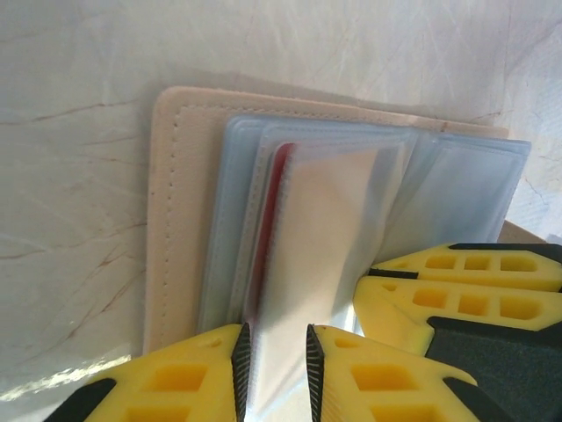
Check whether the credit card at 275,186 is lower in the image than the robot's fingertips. No.
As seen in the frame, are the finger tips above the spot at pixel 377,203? No.
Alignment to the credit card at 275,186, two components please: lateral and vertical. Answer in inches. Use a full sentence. For a straight-on approach to the credit card at 275,186, shift the end effector 0.0 inches left and 1.6 inches up.
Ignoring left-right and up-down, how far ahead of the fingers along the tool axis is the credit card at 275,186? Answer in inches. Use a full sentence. Counting only the direction the gripper points, the credit card at 275,186 is ahead of the jaw tips by 0.5 inches.
